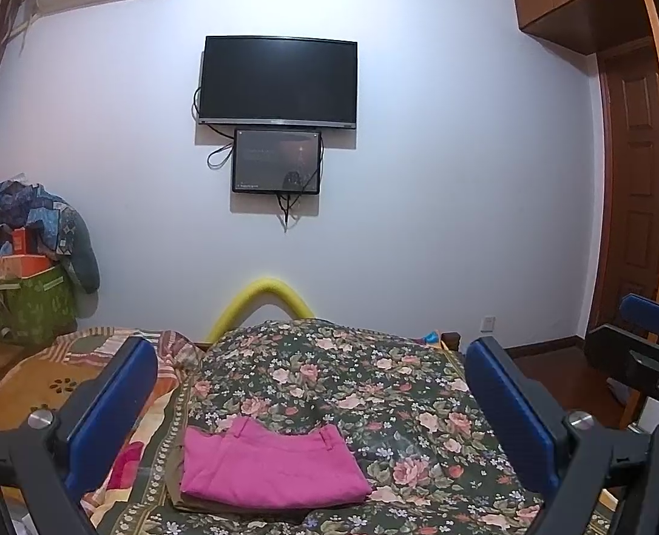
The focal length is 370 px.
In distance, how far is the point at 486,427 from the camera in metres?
0.648

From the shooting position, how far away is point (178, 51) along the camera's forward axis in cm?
148.1

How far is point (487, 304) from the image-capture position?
2.038m

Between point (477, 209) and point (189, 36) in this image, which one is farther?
point (477, 209)

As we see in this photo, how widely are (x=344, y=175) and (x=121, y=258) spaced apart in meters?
1.173

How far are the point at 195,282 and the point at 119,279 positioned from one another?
40.2 centimetres

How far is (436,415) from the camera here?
668mm

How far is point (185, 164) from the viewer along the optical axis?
1607 mm

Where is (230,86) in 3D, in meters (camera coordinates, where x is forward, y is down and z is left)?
(1.491, -0.809, 0.440)

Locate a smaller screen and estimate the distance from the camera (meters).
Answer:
(277, 161), 1.600 meters

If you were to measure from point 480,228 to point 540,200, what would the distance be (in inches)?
19.07

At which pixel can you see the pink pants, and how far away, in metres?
(270,469), 0.484 metres

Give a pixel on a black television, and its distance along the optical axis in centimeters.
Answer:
(278, 82), 152.2 centimeters

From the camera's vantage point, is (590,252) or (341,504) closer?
(341,504)

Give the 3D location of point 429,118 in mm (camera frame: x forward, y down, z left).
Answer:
(1756, -753, -524)

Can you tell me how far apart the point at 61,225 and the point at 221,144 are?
0.849 metres

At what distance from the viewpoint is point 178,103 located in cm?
153.9

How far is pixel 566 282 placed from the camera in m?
2.134

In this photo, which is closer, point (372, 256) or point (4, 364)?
point (4, 364)

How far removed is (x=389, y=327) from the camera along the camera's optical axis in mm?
1947
